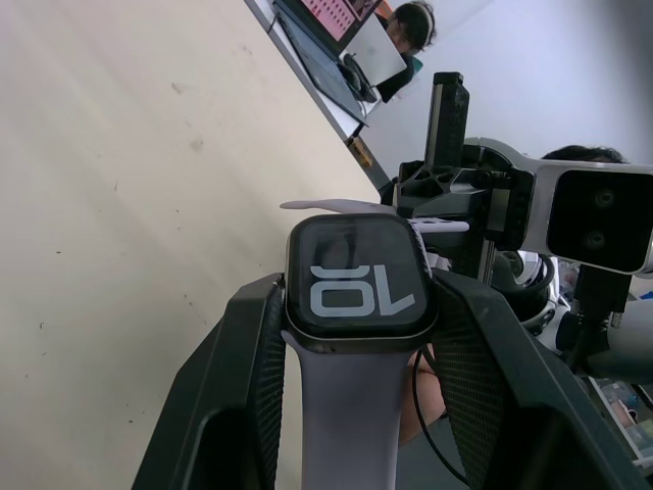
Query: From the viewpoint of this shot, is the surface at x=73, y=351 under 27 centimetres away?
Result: Yep
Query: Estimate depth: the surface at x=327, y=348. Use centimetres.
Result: 8.6 centimetres
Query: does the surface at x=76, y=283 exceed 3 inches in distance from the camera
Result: Yep
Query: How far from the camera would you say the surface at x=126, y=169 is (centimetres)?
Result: 19.4 centimetres
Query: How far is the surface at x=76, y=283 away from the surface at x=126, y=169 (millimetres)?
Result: 72 millimetres
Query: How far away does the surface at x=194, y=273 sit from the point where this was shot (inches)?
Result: 7.8 inches
